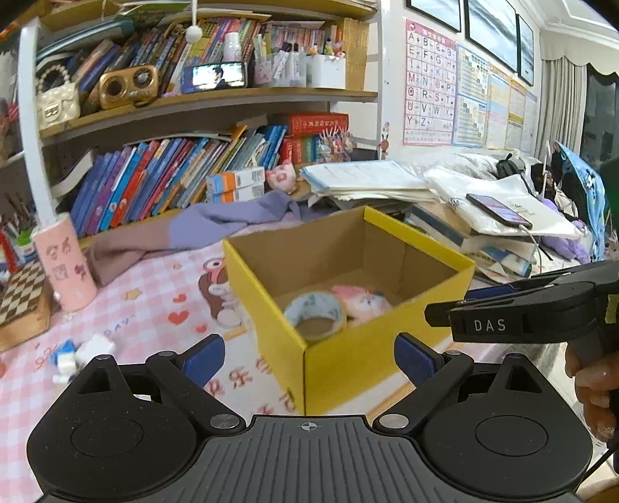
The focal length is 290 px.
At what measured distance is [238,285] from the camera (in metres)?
0.348

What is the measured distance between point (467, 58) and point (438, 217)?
1596 millimetres

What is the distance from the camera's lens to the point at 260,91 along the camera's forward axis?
1.956 ft

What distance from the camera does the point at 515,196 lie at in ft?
1.902

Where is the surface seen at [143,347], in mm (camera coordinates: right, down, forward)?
(-236, 114, 349)

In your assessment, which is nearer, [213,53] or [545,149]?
[213,53]

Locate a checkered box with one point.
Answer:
(19,302)

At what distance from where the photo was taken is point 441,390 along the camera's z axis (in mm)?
70

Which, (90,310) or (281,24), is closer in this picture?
(90,310)

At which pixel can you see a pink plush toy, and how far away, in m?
(364,304), 0.393 m

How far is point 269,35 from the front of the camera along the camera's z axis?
55.1cm

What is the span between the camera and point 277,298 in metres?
0.449

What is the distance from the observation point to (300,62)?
1.936ft

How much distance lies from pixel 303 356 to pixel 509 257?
1.622 feet

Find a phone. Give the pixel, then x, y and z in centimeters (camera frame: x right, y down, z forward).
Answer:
[497, 211], at (35.8, -10.7, 46.3)

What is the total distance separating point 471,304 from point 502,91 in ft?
8.295

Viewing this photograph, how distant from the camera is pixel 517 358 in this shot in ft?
0.257

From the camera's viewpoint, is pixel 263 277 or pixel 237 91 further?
pixel 237 91

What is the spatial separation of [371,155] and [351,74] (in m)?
0.272

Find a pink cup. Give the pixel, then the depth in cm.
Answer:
(64,263), 36.0 cm

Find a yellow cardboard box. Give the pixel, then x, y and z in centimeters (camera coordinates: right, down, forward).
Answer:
[422,240], at (15.3, -3.6, 37.6)

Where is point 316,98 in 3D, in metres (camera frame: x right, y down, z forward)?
(0.016, -0.506, 0.765)
